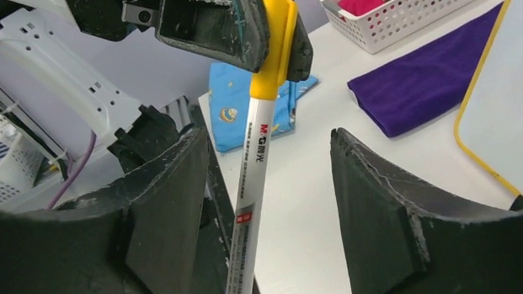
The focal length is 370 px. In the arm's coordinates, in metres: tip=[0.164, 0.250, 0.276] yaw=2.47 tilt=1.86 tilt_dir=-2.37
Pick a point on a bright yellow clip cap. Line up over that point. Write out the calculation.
Bright yellow clip cap: at (280, 7)
Where the gripper would land: (268, 133)
Gap right in the picture ~ 0.024 m
Gap up in the picture ~ 0.013 m
Picture right, in the arm's axes = (cos(yaw), sin(yaw)) = (cos(2.47), sin(2.47)) = (-0.783, 0.622)
Picture up, in the arm's axes = (-sin(yaw), cos(yaw)) = (-0.622, -0.783)
Move = gap right * picture right + gap up * picture up = 0.024 * (-0.783, 0.622) + 0.013 * (-0.622, -0.783) = (-0.027, 0.005) m
Target = tip + move = (0.164, 0.250) + (-0.027, 0.005) = (0.137, 0.255) m
Distance to move = sqrt((-0.027)**2 + 0.005**2) = 0.027 m
Lined up before the move (within 0.02 m)? 0.027 >= 0.02, so no
